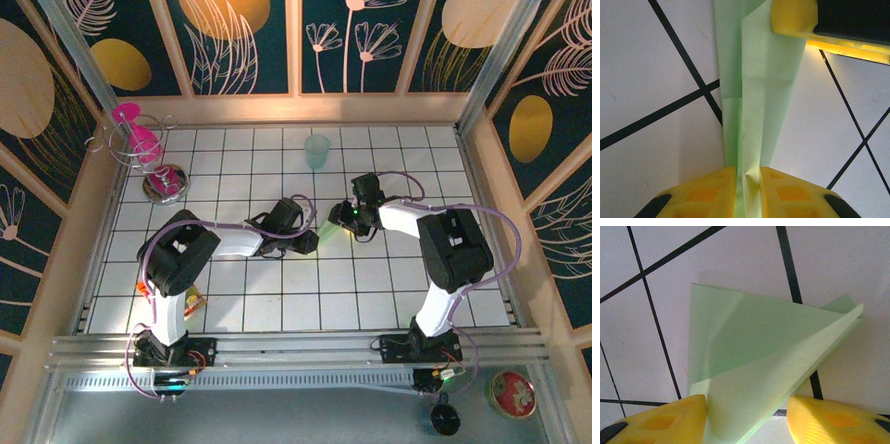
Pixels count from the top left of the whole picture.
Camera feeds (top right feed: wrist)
Input: With depth held fixed, what translation aligns the gripper with the plane at [763, 91] (millimetres)? Reply in plain English.
Output: The horizontal and vertical correction to target the plane at [763, 91] is 9 mm to the right and 37 mm up.
Input: After going 70 mm forward, am I still short of the plane at [763, 91]?
Output: No.
